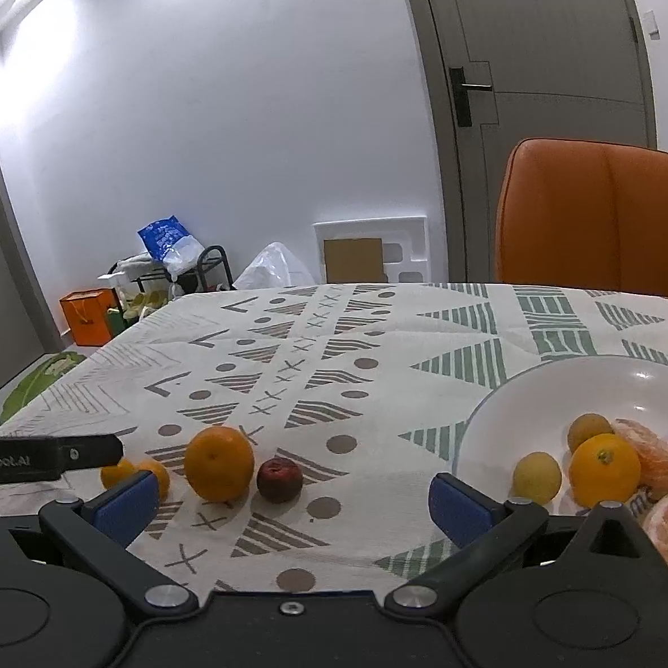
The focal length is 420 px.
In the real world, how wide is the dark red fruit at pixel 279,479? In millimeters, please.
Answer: 26 mm
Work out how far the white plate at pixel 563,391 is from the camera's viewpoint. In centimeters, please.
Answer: 21 cm
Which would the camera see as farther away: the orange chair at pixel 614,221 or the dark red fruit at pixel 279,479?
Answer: the orange chair
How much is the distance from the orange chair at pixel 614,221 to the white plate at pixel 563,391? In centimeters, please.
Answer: 54 cm
